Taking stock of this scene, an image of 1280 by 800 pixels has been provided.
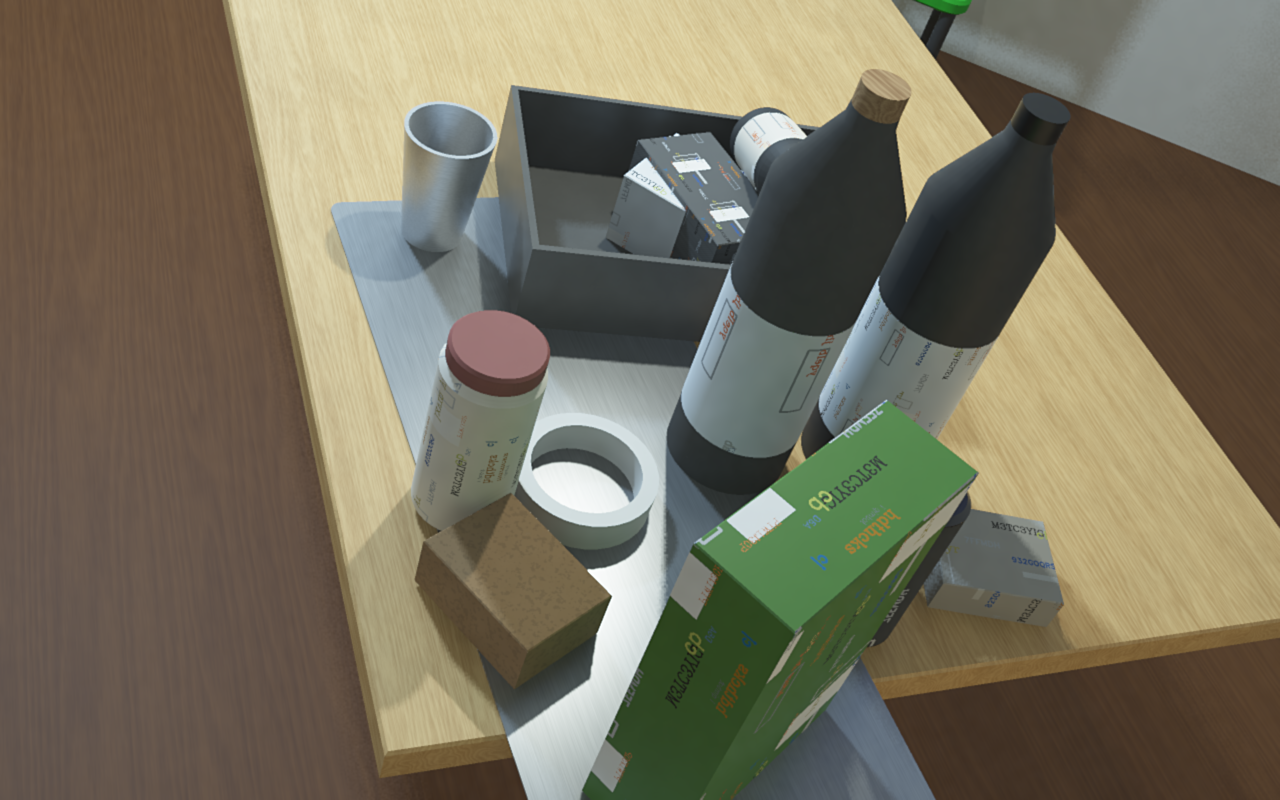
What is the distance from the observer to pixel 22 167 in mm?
2306

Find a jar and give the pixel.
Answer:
[479, 415]

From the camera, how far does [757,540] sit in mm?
633

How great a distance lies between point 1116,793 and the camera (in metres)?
1.987

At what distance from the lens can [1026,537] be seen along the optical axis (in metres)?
0.973

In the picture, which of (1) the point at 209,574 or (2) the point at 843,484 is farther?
(1) the point at 209,574

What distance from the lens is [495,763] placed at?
177.1cm

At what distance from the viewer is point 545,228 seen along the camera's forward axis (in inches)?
43.81

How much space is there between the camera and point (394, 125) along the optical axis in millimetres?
1164

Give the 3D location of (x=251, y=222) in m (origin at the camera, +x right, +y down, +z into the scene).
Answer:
(-0.658, -0.301, 2.354)

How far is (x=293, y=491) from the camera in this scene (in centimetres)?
198.7

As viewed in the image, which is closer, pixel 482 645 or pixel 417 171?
pixel 482 645

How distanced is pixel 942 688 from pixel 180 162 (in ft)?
6.201

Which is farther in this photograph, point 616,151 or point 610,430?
point 616,151

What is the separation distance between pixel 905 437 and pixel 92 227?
187.4cm

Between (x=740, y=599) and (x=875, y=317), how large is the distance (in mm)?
350

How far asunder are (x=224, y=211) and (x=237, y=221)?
0.032 metres

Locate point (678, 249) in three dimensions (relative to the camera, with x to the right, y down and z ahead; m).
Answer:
(0.030, -0.118, 1.087)
